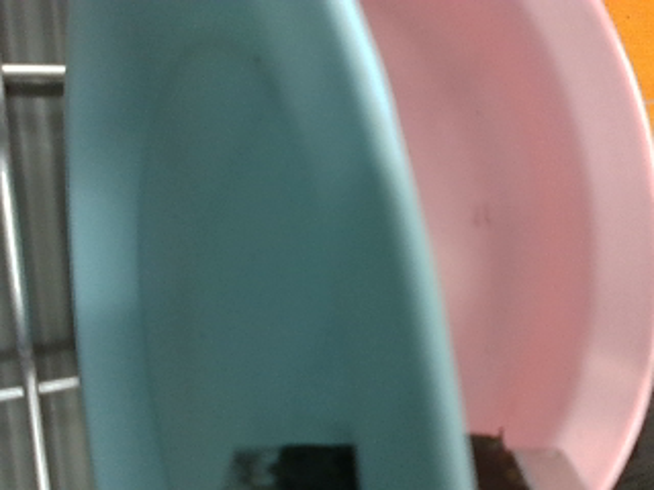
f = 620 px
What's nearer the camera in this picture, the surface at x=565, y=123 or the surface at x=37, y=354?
The surface at x=565, y=123.
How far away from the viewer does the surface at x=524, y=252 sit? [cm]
Approx. 11.4 cm.
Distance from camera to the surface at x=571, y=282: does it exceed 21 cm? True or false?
False.
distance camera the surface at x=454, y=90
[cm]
Approx. 12.1 cm.
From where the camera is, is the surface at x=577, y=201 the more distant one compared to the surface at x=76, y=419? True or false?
False.
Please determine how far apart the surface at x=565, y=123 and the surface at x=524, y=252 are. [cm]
Approx. 2.5 cm.
